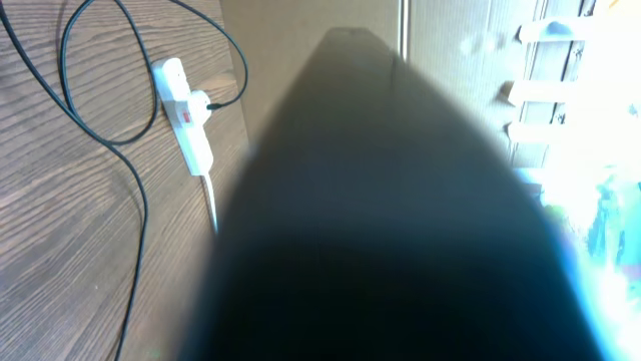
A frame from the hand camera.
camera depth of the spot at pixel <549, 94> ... 82.4 centimeters.
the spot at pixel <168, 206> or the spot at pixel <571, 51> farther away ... The spot at pixel <571, 51>.
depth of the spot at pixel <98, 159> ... 38.7 centimeters.
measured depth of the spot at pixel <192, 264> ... 59.2 centimeters.
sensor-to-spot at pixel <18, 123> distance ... 29.8 centimeters.
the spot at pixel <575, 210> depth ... 99.4 centimeters.
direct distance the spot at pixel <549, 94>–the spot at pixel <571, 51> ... 10.5 centimeters.
